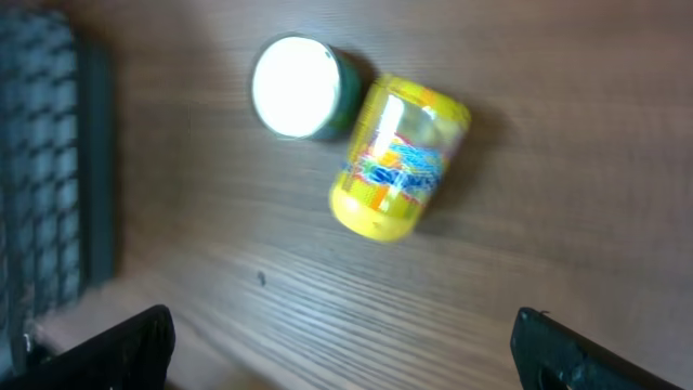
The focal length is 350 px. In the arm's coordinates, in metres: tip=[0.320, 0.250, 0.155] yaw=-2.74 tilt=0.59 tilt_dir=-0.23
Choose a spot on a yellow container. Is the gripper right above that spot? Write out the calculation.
Yellow container: at (413, 125)
Going straight down, the gripper lands at: (459, 226)
Gap right in the image: about -0.016 m
Gap up in the image: about 0.063 m
Image right, in the arm's axes = (cos(yaw), sin(yaw)) = (cos(-2.74), sin(-2.74)) = (-0.920, -0.391)
Image up, in the arm's axes = (-sin(yaw), cos(yaw)) = (0.391, -0.920)
Move = gap right * image right + gap up * image up = -0.016 * (-0.920, -0.391) + 0.063 * (0.391, -0.920) = (0.039, -0.052) m
Target = tip + move = (0.320, 0.250) + (0.039, -0.052) = (0.359, 0.198) m
Distance to move = sqrt(0.039^2 + (-0.052)^2) = 0.065 m
Lined up (within 0.02 m)? 0.065 >= 0.02, so no
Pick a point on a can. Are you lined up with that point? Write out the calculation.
Can: at (304, 79)
Going straight down, the gripper lands at: (459, 226)
Gap right in the image: about -0.104 m
Gap up in the image: about 0.102 m
Image right, in the arm's axes = (cos(yaw), sin(yaw)) = (cos(-2.74), sin(-2.74)) = (-0.920, -0.391)
Image up, in the arm's axes = (-sin(yaw), cos(yaw)) = (0.391, -0.920)
Move = gap right * image right + gap up * image up = -0.104 * (-0.920, -0.391) + 0.102 * (0.391, -0.920) = (0.136, -0.053) m
Target = tip + move = (0.320, 0.250) + (0.136, -0.053) = (0.456, 0.197) m
Distance to move = sqrt(0.136^2 + (-0.053)^2) = 0.146 m
Lined up (within 0.02 m)? 0.146 >= 0.02, so no
